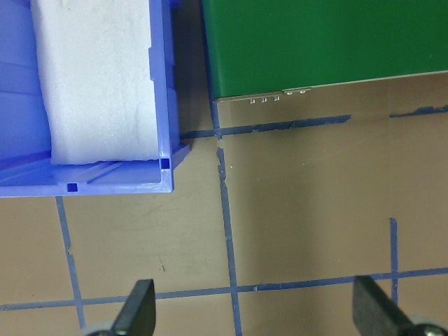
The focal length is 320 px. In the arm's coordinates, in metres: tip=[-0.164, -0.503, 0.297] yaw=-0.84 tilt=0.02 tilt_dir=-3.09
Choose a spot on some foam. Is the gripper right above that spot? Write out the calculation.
Foam: pixel (94, 42)
Spot straight below the gripper: (238, 183)
Gap right in the picture ≈ -0.174 m
Gap up in the picture ≈ 0.184 m
Picture right, in the arm's axes = (cos(yaw), sin(yaw)) = (cos(-0.84), sin(-0.84)) = (0.667, -0.745)
Picture up, in the arm's axes = (-sin(yaw), cos(yaw)) = (0.745, 0.667)
Move = gap right × picture right + gap up × picture up = -0.174 × (0.667, -0.745) + 0.184 × (0.745, 0.667) = (0.021, 0.252) m
Goal = tip + move = (-0.164, -0.503) + (0.021, 0.252) = (-0.143, -0.251) m
Distance to move = √(0.021² + 0.252²) = 0.253 m
Lined up (within 0.02 m)? 0.253 ≥ 0.02, so no
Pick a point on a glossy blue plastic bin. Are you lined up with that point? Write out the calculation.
Glossy blue plastic bin: pixel (26, 171)
Spot straight below the gripper: (238, 183)
Gap right in the picture ≈ -0.244 m
Gap up in the picture ≈ 0.032 m
Picture right, in the arm's axes = (cos(yaw), sin(yaw)) = (cos(-0.84), sin(-0.84)) = (0.667, -0.745)
Picture up, in the arm's axes = (-sin(yaw), cos(yaw)) = (0.745, 0.667)
Move = gap right × picture right + gap up × picture up = -0.244 × (0.667, -0.745) + 0.032 × (0.745, 0.667) = (-0.139, 0.203) m
Goal = tip + move = (-0.164, -0.503) + (-0.139, 0.203) = (-0.303, -0.300) m
Distance to move = √((-0.139)² + 0.203²) = 0.246 m
Lined up (within 0.02 m)? 0.246 ≥ 0.02, so no
